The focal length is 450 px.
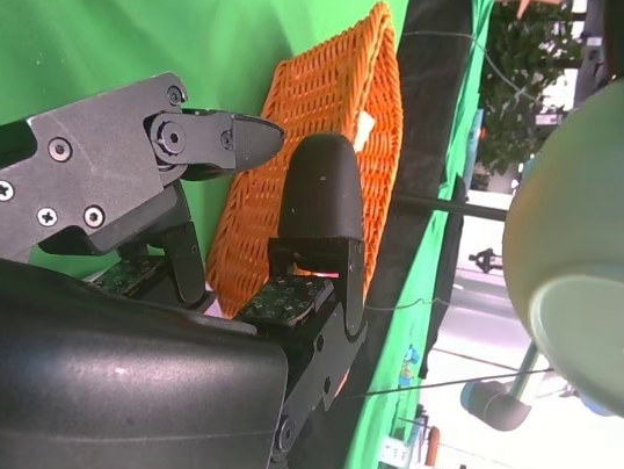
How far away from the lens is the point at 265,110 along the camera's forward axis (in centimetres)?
35.7

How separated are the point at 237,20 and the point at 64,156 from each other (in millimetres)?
271

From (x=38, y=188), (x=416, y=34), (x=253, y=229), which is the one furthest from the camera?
(x=416, y=34)

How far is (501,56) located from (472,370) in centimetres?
317.6

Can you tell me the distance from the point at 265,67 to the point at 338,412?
2.128 feet

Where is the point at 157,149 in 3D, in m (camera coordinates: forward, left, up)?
(0.087, 0.030, 0.017)

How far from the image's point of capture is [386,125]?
0.465 m

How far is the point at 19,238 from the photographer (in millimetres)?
64

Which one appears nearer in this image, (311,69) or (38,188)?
(38,188)

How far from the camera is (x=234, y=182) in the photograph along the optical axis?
33.7 cm

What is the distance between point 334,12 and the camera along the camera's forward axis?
1.553 ft

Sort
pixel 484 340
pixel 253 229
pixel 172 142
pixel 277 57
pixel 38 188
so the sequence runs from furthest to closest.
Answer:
pixel 484 340 → pixel 277 57 → pixel 253 229 → pixel 172 142 → pixel 38 188

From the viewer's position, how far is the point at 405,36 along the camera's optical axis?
3.619 feet

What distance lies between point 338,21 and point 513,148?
161.03 inches

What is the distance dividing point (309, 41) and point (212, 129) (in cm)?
36.0

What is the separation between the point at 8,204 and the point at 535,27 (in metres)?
4.793

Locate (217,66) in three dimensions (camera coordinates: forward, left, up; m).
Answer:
(0.292, 0.062, 0.109)

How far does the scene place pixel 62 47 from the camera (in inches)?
7.21

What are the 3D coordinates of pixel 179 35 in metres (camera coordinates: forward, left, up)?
(0.252, 0.075, 0.112)

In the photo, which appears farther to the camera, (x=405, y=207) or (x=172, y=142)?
(x=405, y=207)

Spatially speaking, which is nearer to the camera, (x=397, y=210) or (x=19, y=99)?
(x=19, y=99)

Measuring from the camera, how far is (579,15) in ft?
14.125

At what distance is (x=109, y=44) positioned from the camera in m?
0.207
